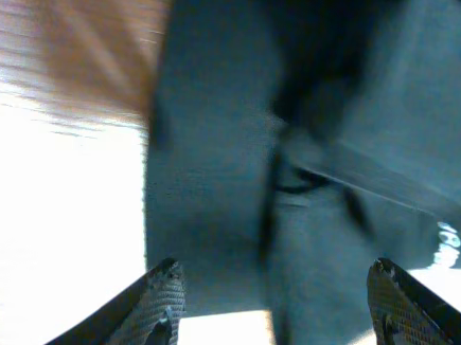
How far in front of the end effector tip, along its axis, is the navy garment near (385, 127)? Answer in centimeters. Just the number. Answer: 8
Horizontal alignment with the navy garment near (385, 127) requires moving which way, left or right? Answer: right
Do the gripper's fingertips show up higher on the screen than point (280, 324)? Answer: yes
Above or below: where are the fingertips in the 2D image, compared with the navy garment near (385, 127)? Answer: below
